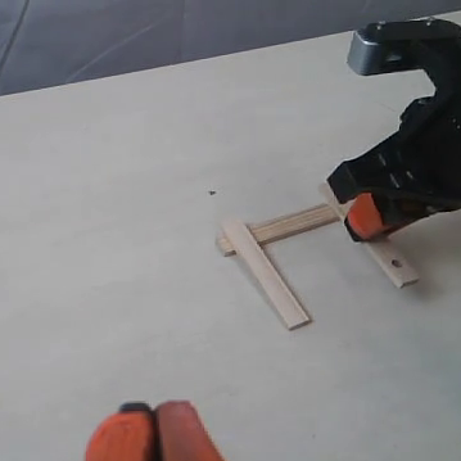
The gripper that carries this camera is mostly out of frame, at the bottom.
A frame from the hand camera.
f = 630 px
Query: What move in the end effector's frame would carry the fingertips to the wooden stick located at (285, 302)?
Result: Right: 10.4 cm, down: 11.9 cm and forward: 35.7 cm
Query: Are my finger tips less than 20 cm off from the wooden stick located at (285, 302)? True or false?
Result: False
